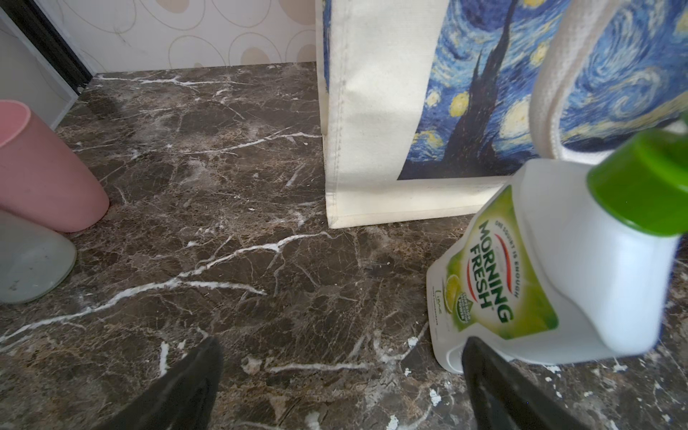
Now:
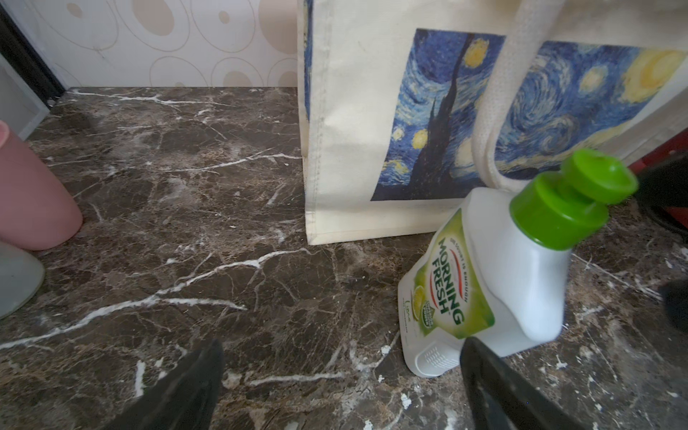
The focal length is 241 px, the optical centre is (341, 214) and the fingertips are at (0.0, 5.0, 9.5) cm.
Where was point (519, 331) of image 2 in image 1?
[594, 339]
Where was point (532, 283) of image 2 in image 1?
[619, 279]
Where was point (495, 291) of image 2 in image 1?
[561, 287]
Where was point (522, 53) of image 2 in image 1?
out of view
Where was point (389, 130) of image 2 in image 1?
[422, 94]
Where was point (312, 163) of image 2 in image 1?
[333, 136]
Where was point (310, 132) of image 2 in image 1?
[330, 100]
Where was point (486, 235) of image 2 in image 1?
[550, 217]
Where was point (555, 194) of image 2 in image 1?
[669, 158]
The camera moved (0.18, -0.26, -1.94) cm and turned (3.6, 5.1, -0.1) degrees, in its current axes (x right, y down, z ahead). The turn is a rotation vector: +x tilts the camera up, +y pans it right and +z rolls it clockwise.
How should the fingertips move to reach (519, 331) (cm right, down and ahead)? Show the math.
In image 1: (594, 339)
Lens distortion: small
Without the rotation = (594, 339) rotated by (-3.6, -5.1, 0.1) degrees = (560, 348)
Parallax in x = 560 − 519 = 41 px
Pixels from centre = 560 − 341 = 219 px
Depth = (focal length × move right − pixels from centre × move ahead) ÷ parallax = (241 × 0.18 − 219 × (-1.94)) ÷ 41 = (43.38 − (-424.86)) ÷ 41 = 468.24 ÷ 41 = 11.4 cm
Right of the camera ≈ 8.4 cm
Down from the camera ≈ 5.2 cm
Offset = (right, down, depth) − fingertips = (8.4, 5.2, 11.4) − (0.0, 5.0, 9.5) = (8.4, 0.2, 1.9) cm
Would the fingertips close on that exact spot? no
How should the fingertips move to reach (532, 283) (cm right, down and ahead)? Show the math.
In image 1: (619, 279)
Lens distortion: small
Without the rotation = (619, 279) rotated by (-3.6, -5.1, 0.1) degrees = (578, 289)
Parallax in x = 578 − 532 = 46 px
Pixels from centre = 578 − 341 = 237 px
Depth = (focal length × move right − pixels from centre × move ahead) ÷ parallax = (241 × 0.18 − 237 × (-1.94)) ÷ 46 = (43.38 − (-459.78)) ÷ 46 = 503.16 ÷ 46 = 10.9 cm
Right of the camera = (x − centre x) × depth ÷ focal length = (532 − 341) × 10.9 ÷ 241 = 8.6 cm
Down from the camera = (y − centre y) × depth ÷ focal length = (283 − 214) × 10.9 ÷ 241 = 3.1 cm
Offset = (right, down, depth) − fingertips = (8.6, 3.1, 10.9) − (0.0, 5.0, 9.5) = (8.6, -1.9, 1.4) cm
Would the fingertips close on that exact spot? no
